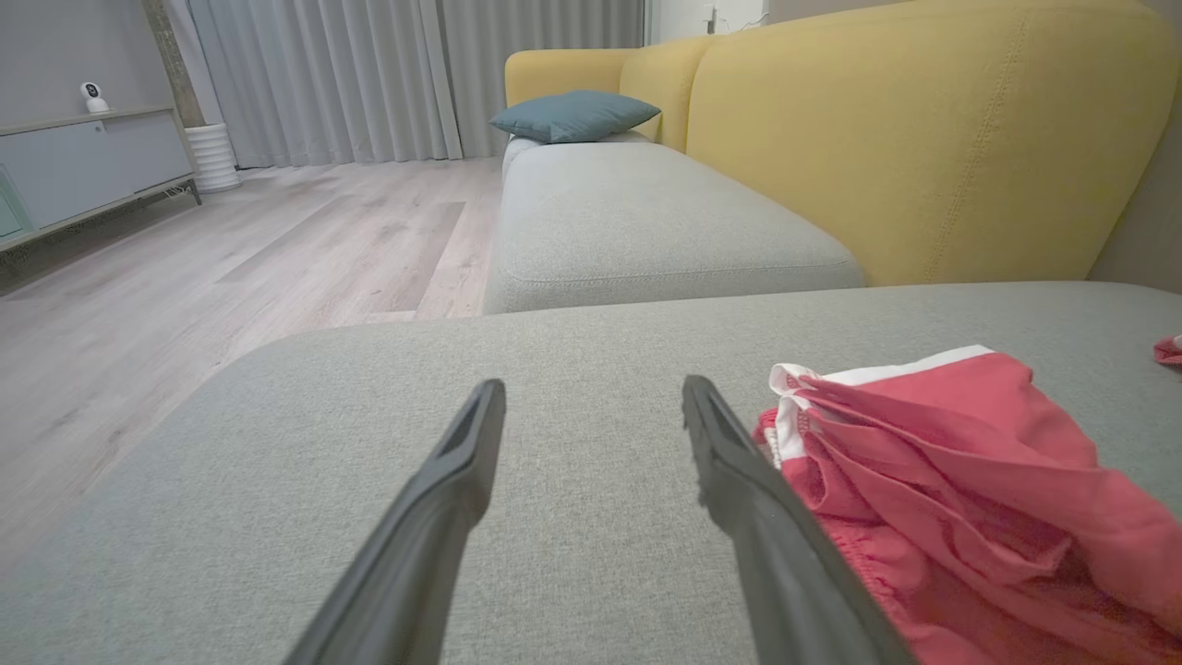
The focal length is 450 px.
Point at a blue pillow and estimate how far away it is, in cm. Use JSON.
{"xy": [573, 112], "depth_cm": 157.7}
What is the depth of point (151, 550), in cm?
22.4
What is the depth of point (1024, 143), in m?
0.52
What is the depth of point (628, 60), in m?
2.39
